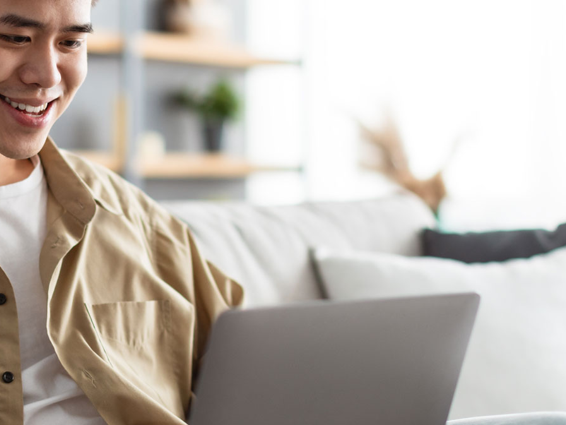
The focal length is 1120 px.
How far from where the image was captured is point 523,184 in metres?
5.02

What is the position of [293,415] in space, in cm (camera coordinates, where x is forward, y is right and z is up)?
(98, 1, -18)

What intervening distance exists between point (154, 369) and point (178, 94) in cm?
325

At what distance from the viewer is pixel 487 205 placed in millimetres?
4974

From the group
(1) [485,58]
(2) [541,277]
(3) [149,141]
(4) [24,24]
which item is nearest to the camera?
(4) [24,24]

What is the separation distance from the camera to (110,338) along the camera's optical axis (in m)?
1.37

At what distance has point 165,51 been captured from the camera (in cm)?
423

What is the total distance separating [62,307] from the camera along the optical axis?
1309 millimetres

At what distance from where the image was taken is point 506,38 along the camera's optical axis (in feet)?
16.6

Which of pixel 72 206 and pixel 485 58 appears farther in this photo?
pixel 485 58

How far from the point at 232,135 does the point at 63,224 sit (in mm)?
3526

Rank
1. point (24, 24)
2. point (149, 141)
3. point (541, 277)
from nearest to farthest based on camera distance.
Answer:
point (24, 24)
point (541, 277)
point (149, 141)

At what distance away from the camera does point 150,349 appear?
56.1 inches

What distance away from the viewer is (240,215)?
2.04 meters

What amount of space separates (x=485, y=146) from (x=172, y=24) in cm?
156

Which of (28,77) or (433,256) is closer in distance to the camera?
(28,77)

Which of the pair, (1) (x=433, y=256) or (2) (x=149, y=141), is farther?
(2) (x=149, y=141)

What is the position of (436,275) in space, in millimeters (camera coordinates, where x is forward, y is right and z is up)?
(1977, 271, -111)

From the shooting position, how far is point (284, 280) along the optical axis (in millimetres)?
1981

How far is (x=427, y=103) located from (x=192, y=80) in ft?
3.75

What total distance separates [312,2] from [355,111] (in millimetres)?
568

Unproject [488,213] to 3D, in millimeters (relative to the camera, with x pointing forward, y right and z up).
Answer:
(4955, 904, -2)

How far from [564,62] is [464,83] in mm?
453
